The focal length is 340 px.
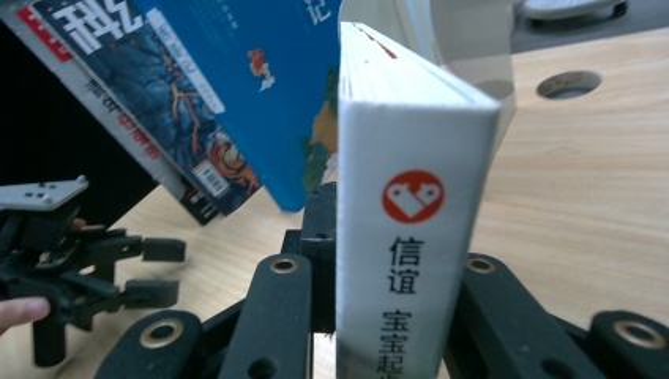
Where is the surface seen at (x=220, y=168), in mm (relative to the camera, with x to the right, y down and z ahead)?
(-130, -24, 393)

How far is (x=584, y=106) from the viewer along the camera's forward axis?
0.283 m

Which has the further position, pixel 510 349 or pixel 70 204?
pixel 70 204

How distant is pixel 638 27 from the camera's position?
52.96 inches

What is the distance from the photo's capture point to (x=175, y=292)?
11.17 inches

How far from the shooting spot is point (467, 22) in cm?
21.8

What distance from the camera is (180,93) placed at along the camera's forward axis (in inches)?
14.56

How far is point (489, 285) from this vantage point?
0.217 ft

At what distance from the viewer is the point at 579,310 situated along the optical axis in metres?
0.173

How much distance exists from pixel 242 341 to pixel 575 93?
0.369m

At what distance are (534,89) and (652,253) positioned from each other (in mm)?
203

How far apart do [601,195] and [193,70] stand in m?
0.297

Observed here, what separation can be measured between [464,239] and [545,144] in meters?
0.267

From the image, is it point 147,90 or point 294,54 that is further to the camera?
point 147,90

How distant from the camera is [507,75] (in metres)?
0.288

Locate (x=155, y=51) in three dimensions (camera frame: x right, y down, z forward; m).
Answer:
(-0.186, -0.144, 0.356)

